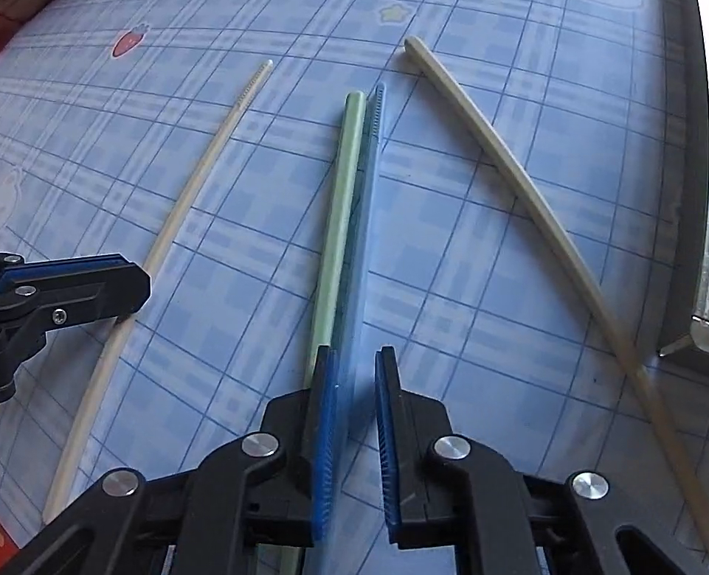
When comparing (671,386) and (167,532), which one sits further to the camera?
(671,386)

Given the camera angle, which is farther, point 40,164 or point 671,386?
point 40,164

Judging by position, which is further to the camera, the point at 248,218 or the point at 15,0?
the point at 15,0

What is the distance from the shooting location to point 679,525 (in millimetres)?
97

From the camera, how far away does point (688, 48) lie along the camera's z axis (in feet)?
0.46

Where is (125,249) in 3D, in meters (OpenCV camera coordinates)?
(-0.097, -0.014, 0.175)

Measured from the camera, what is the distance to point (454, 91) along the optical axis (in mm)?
155

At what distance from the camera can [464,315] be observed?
0.444ft

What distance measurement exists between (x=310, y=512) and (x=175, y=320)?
10.8 cm

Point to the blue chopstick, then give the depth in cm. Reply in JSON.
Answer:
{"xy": [367, 210], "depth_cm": 15.3}

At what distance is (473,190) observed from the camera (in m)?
0.15

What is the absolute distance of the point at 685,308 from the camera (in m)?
0.10

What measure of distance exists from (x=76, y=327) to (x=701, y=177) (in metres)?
0.23

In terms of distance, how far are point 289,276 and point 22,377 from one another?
5.58 inches

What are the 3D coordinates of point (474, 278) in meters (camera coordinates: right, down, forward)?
(0.038, -0.003, 0.138)

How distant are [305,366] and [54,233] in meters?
0.15

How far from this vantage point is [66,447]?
150 mm

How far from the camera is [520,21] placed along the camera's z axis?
0.17 metres
